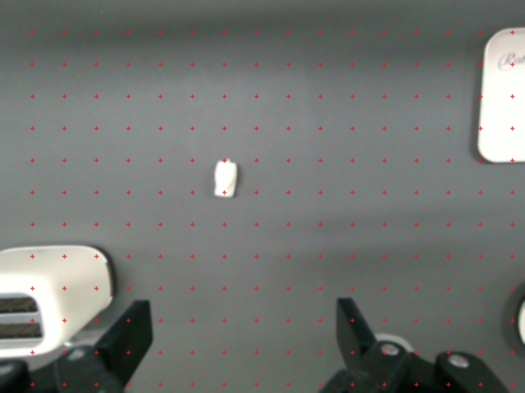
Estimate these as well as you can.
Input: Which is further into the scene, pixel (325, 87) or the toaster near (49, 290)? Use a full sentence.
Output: In this photo, of pixel (325, 87) and the toaster near (49, 290), the more distant one is pixel (325, 87).
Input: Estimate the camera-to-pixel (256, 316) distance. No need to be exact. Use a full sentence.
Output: In this image, the depth of pixel (256, 316) is roughly 25 inches.
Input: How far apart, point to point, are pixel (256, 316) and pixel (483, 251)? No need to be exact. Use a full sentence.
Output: Between pixel (256, 316) and pixel (483, 251), the distance is 18 inches.
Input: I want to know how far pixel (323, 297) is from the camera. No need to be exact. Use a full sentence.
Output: Seen from the camera, pixel (323, 297) lies at a depth of 24 inches.
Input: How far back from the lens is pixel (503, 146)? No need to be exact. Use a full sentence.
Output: Pixel (503, 146) appears at a camera distance of 22 inches.
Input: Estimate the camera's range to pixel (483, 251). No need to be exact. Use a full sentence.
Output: Along the camera's viewing axis, pixel (483, 251) is 23 inches out.
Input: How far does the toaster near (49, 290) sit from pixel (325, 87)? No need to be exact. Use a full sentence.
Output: distance from pixel (325, 87) to the toaster near (49, 290) is roughly 21 inches
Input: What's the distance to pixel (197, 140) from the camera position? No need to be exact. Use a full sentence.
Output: In camera coordinates, pixel (197, 140) has a depth of 23 inches.
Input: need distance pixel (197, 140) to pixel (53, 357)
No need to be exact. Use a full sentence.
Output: The actual distance between pixel (197, 140) and pixel (53, 357) is close to 21 inches.
